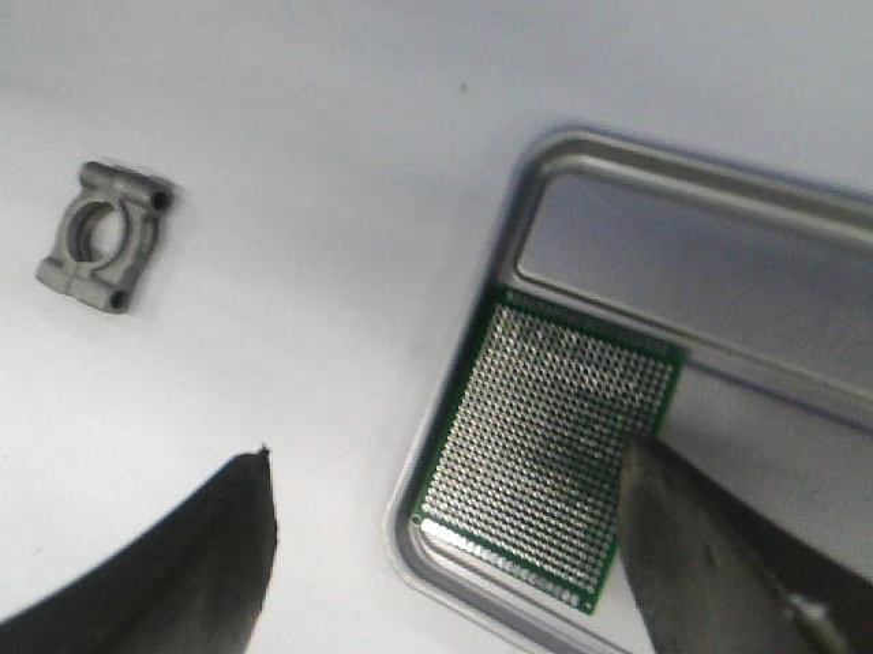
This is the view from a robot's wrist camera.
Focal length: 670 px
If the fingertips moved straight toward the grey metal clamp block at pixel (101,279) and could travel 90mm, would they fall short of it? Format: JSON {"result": true}
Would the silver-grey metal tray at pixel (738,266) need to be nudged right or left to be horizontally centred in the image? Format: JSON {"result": "left"}
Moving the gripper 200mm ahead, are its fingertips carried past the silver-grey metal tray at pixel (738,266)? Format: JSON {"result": true}
